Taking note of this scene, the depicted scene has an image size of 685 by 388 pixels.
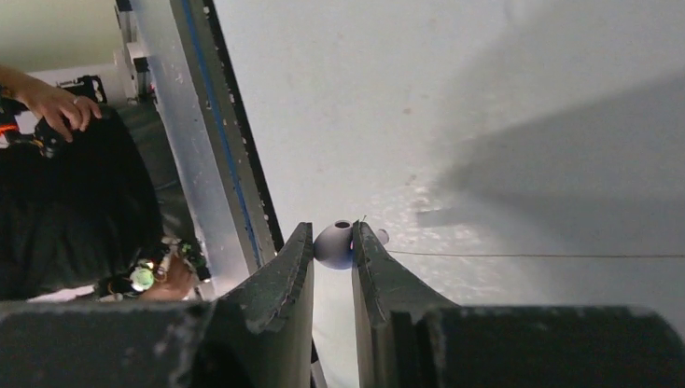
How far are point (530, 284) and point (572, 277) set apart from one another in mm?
15

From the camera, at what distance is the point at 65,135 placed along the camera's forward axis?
30.78 inches

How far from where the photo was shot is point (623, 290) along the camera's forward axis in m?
0.094

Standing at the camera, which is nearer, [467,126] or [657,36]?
[657,36]

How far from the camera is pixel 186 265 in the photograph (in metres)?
0.898

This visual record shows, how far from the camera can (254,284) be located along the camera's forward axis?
0.087m

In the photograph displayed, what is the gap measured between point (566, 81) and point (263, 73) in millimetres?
201

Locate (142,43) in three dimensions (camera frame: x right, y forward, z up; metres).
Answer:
(-0.391, 0.766, 0.294)

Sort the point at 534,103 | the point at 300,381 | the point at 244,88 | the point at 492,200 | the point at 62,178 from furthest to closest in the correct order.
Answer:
1. the point at 62,178
2. the point at 244,88
3. the point at 492,200
4. the point at 534,103
5. the point at 300,381

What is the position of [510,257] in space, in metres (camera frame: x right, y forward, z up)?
(0.051, 0.122, -0.019)

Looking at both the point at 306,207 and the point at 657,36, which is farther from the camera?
the point at 306,207

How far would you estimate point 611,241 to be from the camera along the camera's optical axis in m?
0.094

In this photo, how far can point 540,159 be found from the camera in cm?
10.3

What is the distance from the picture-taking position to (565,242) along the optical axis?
0.104 m

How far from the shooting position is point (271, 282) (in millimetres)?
89

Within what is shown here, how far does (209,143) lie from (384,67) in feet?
1.114

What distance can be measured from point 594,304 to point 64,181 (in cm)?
92.7

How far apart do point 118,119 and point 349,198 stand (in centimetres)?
87.7

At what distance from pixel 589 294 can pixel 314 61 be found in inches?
5.84

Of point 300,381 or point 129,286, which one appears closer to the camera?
point 300,381

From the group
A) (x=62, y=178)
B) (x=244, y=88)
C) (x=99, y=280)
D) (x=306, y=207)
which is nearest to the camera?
(x=306, y=207)

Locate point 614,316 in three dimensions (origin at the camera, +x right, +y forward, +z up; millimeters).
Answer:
(23, 34, -10)

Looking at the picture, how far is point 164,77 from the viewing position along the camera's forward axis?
0.625 m
